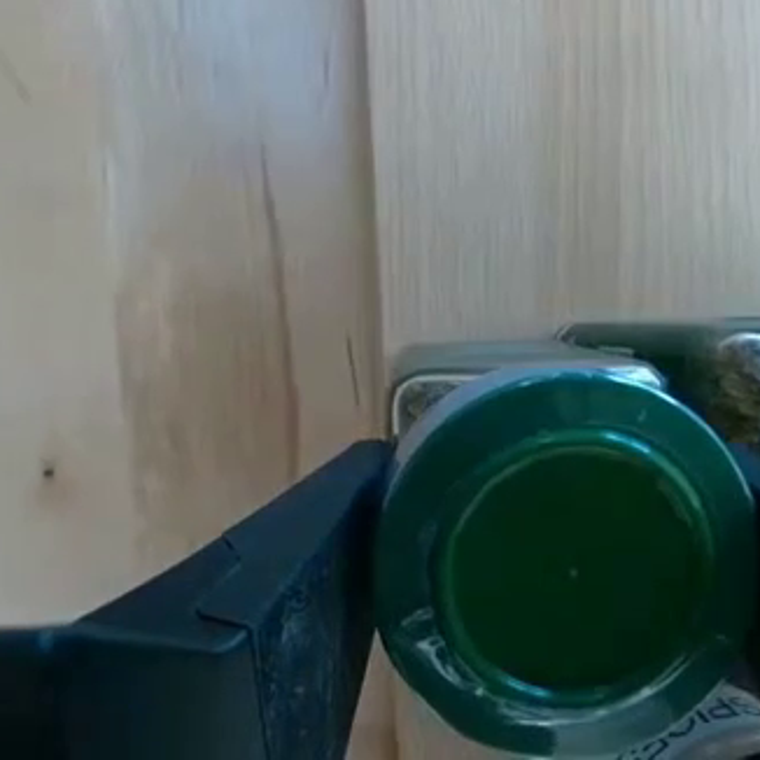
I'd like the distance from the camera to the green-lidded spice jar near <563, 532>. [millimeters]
Relative to the camera, the green-lidded spice jar near <563, 532> sits at a depth of 83 millimetres.

